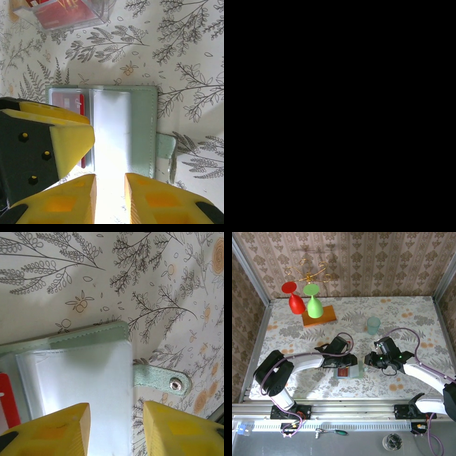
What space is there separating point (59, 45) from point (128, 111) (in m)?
0.13

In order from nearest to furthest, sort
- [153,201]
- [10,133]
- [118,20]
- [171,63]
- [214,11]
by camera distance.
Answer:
[153,201]
[10,133]
[214,11]
[171,63]
[118,20]

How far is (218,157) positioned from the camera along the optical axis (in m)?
0.14

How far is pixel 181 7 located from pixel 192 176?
13.3 centimetres

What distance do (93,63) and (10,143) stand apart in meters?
0.13

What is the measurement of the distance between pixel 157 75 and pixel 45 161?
111 mm

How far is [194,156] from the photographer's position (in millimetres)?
151

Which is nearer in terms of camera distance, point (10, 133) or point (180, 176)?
point (10, 133)

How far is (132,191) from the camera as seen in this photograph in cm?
7.1

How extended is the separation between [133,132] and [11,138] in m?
0.11

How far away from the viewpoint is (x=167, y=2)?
14.8 cm

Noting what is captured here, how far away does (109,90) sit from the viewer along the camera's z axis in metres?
0.19

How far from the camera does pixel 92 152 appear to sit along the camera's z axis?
215 mm

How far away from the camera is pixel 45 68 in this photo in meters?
0.26

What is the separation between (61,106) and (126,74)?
3.56 inches

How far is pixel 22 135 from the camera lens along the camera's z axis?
0.362 ft

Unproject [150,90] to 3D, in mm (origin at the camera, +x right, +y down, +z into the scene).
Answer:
(34, -19, 167)

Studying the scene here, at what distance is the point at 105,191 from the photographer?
8.55 inches

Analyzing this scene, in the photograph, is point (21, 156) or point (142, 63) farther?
point (142, 63)

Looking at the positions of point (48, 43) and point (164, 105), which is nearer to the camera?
point (164, 105)

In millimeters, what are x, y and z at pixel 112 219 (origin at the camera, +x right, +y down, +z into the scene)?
(1, 123, 216)

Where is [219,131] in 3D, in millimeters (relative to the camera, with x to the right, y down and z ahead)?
(78, 14, 138)

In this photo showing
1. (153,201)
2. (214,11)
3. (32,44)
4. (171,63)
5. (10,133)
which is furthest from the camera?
(32,44)
